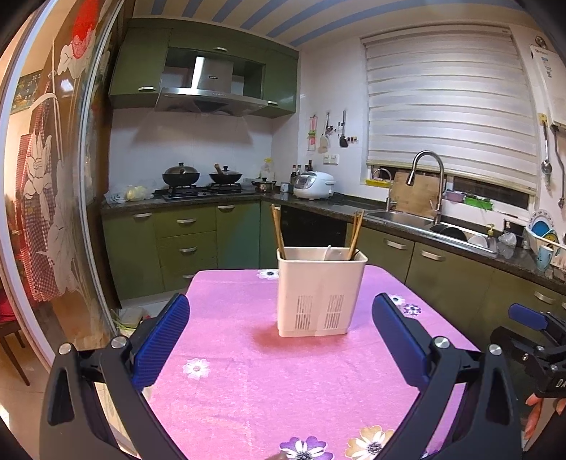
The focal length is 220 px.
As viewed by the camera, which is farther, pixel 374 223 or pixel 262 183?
pixel 262 183

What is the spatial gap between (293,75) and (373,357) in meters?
2.469

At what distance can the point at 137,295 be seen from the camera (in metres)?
1.397

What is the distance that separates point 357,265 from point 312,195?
4.393 feet

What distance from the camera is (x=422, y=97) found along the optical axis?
47.04 inches

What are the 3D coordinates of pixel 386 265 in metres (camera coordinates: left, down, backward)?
(-0.516, 0.175, -1.016)

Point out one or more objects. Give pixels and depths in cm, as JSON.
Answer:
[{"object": "pink flowered cloth", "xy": [268, 387], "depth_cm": 26.3}]

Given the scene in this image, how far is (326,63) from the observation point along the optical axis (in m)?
1.753

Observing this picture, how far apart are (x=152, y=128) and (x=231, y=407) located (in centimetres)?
216.1

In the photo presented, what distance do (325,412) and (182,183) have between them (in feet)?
5.696

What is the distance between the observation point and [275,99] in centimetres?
189.5

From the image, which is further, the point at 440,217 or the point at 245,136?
the point at 245,136

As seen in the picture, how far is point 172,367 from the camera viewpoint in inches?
10.69

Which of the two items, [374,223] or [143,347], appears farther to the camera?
[374,223]

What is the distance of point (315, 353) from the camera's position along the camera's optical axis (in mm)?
338

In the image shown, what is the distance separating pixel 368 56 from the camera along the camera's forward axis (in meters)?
1.442

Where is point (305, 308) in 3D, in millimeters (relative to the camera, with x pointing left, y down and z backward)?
(-38, 132, -359)

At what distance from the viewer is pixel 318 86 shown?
1.901 m
